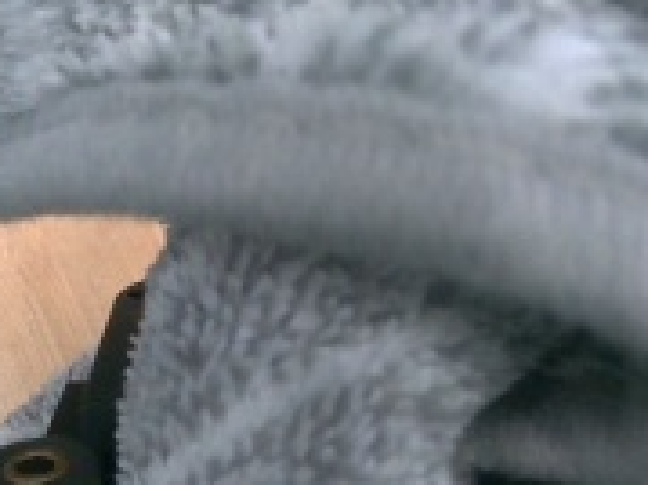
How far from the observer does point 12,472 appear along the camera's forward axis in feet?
0.230

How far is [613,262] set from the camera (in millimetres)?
59

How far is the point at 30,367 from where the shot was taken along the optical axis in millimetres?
197

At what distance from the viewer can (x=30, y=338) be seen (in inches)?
7.86

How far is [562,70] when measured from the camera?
0.060 meters

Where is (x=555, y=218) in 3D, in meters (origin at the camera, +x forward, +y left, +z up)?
(0.059, -0.016, 0.002)

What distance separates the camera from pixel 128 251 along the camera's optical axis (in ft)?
0.696

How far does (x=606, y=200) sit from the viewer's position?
0.059 m

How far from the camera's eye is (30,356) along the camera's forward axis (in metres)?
0.198

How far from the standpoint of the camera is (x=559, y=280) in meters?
0.059
